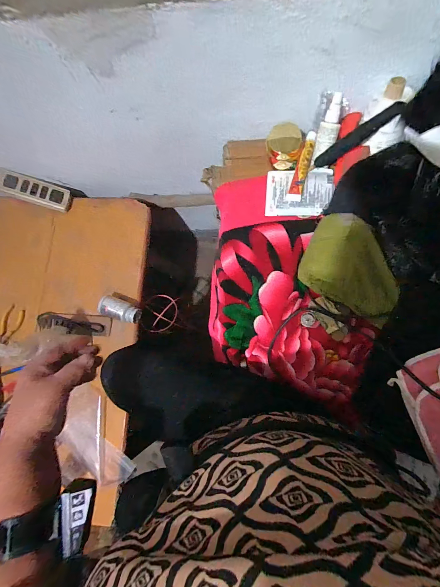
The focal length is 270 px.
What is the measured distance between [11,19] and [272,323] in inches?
22.50

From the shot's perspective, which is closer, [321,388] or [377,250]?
[377,250]

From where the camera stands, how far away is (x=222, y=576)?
0.161m

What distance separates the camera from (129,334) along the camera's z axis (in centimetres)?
70.8

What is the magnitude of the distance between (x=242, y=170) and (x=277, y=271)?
0.735 feet

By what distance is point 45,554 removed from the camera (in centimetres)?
27.6

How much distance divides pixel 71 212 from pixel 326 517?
0.853 meters

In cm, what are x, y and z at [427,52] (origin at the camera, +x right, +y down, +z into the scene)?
(30.8, -35.0, 40.7)

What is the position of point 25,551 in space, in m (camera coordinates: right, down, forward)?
(-0.195, 0.264, 0.270)

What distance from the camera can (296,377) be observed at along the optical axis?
0.475m

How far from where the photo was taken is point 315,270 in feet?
1.438

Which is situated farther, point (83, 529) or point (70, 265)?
point (70, 265)

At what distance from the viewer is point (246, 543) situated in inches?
7.31

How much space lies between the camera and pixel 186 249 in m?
1.086

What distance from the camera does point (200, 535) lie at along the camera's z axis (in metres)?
0.208

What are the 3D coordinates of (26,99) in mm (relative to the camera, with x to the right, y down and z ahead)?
(-454, -456, 724)

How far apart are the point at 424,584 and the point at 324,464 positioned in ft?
0.331

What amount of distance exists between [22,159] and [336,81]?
31.33 inches

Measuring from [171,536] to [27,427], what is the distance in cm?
20.2

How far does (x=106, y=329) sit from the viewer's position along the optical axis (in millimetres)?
720

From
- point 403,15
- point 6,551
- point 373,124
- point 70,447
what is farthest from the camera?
point 70,447

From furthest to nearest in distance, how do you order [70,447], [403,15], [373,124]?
[70,447] → [373,124] → [403,15]

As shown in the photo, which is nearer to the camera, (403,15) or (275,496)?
(275,496)
